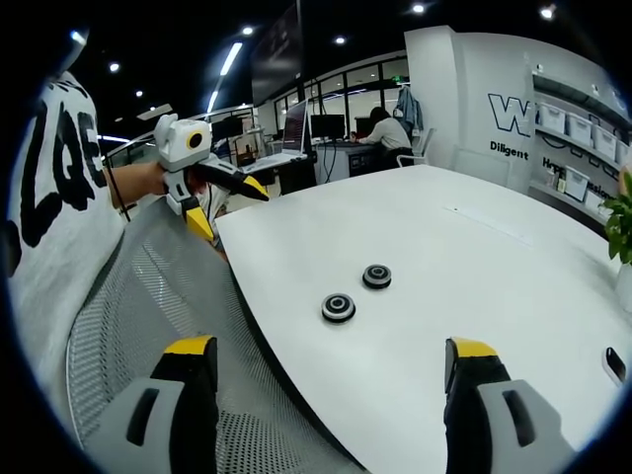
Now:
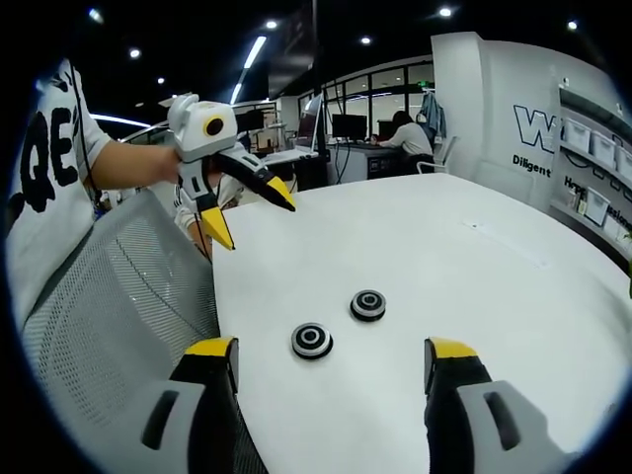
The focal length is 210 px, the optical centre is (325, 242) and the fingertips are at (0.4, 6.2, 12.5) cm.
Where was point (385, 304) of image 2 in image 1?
[390, 274]
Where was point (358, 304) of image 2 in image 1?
[369, 275]
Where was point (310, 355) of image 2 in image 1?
[339, 318]
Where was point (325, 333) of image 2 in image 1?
[349, 300]
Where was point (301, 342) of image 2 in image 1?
[330, 308]
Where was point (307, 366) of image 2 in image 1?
[336, 329]
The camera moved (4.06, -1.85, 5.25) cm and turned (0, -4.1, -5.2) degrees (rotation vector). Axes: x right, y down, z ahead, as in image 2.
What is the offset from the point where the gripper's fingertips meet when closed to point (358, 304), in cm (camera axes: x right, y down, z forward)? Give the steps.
In image 1: (369, 275)
Lens distortion: small
Corrected for the turn = (369, 275) rotated by (0, 4.1, 5.2) degrees = (382, 280)
Parallax in x = 382 - 358 = 24 px
Pixels from centre = 382 - 325 = 57 px
Depth = (focal length × move right - pixels from centre × move ahead) / parallax = (210 × 4.06 - 57 × 5.25) / 24 = (852.6 - 299.25) / 24 = 553.35 / 24 = 23.1 cm
Right of the camera ≈ 3.9 cm
Down from the camera ≈ 7.1 cm
Offset = (right, down, depth) - fingertips = (3.9, 7.1, 23.1) - (0.4, 6.2, 12.5) = (3.5, 0.9, 10.6) cm
Would the fingertips close on that exact spot? no
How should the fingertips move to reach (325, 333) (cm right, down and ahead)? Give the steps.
In image 1: (349, 300)
Lens distortion: small
Corrected for the turn = (349, 300) rotated by (0, 4.1, 5.2) degrees = (359, 303)
Parallax in x = 359 - 325 = 34 px
Pixels from centre = 359 - 325 = 34 px
Depth = (focal length × move right - pixels from centre × move ahead) / parallax = (210 × 4.06 - 34 × 5.25) / 34 = (852.6 - 178.5) / 34 = 674.1 / 34 = 19.8 cm
Right of the camera ≈ 0.0 cm
Down from the camera ≈ 9.2 cm
Offset = (right, down, depth) - fingertips = (0.0, 9.2, 19.8) - (0.4, 6.2, 12.5) = (-0.4, 3.0, 7.3) cm
Would the fingertips close on that exact spot? no
